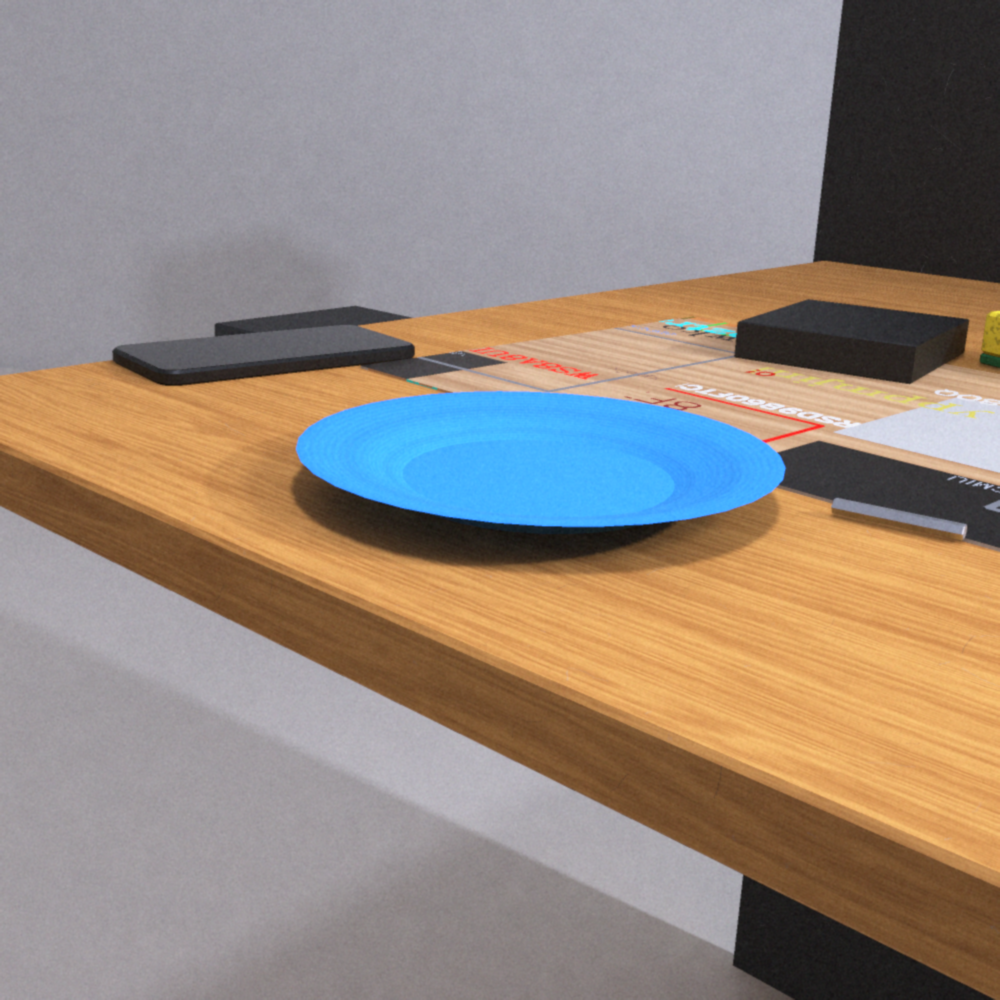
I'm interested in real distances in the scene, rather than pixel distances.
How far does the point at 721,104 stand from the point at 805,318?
2989 mm

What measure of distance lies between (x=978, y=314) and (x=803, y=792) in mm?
748

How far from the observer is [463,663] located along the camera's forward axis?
34.8 cm

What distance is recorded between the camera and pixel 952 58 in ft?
3.611

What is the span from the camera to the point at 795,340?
2.351 feet

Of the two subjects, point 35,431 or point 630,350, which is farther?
point 630,350

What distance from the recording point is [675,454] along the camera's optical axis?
19.93 inches

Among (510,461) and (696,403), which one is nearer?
(510,461)

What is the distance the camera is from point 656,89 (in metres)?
3.561

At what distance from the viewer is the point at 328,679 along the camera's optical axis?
2154mm

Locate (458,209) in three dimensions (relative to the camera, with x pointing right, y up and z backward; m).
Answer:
(-0.125, 0.873, -3.791)

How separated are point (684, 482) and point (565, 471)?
0.047m

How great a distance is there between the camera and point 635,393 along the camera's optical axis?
64.2 cm

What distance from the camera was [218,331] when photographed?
2916 mm

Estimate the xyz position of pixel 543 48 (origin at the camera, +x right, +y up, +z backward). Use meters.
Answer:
(0.124, 1.289, -3.599)

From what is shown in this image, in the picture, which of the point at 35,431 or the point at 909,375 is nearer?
the point at 35,431

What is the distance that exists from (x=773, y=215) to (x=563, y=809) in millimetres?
2294
